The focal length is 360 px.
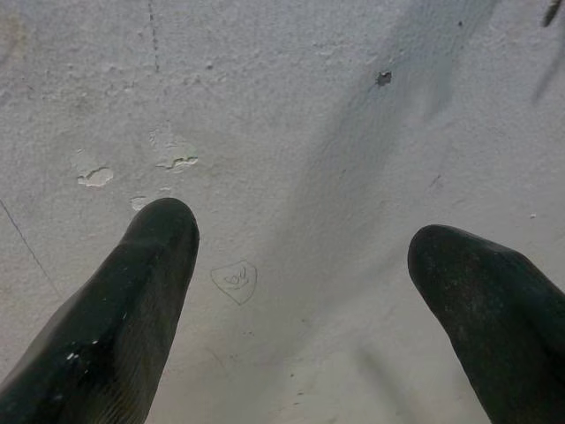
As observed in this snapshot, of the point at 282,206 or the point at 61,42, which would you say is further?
the point at 282,206

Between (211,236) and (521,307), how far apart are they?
15.8 centimetres

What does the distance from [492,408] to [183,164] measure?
0.477 ft

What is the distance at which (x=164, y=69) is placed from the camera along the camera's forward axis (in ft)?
0.464

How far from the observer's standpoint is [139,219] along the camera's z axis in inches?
3.48

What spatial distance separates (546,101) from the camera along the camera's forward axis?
195 mm

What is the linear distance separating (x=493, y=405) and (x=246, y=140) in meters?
0.136

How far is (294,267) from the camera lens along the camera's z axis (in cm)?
22.8

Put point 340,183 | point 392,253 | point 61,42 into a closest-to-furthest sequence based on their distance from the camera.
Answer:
point 61,42
point 340,183
point 392,253

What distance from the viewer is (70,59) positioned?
131 mm

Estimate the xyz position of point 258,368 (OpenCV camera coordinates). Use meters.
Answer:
(-0.020, 0.126, 0.283)

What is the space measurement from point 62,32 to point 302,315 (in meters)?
0.212

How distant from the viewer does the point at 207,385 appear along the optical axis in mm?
280

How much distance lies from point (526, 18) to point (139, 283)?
200 millimetres

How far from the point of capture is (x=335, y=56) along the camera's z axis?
6.12 inches

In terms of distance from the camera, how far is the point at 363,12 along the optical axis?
0.148m

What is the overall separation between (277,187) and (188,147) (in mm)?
51

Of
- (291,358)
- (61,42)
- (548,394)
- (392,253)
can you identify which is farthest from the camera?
(291,358)

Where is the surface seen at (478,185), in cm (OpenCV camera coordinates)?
(12.2, -1.6, 22.3)

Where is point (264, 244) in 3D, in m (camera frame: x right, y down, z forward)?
(-0.011, 0.020, 0.211)

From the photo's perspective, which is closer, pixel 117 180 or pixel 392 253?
pixel 117 180

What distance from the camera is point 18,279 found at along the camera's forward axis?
184 mm

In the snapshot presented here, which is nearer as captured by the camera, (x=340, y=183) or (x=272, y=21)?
(x=272, y=21)
